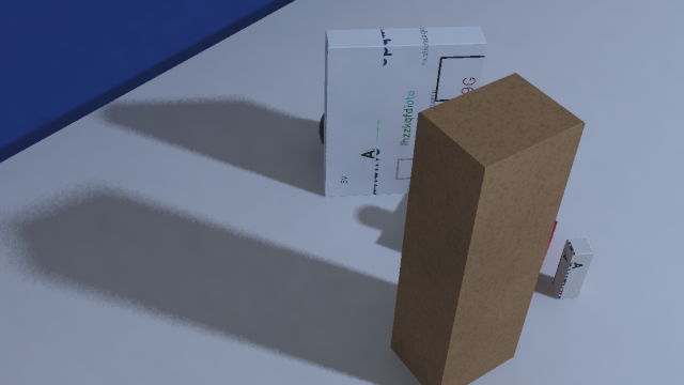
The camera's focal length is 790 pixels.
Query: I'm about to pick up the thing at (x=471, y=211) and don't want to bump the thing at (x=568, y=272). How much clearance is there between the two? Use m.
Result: 0.071 m
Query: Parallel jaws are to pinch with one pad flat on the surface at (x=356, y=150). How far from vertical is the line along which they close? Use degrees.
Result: 90°
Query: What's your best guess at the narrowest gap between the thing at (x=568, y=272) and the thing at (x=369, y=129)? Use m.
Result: 0.132 m
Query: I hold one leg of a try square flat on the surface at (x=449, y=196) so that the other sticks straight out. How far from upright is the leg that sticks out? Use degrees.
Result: 90°
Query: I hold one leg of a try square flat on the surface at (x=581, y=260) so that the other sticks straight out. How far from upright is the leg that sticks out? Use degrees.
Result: 90°
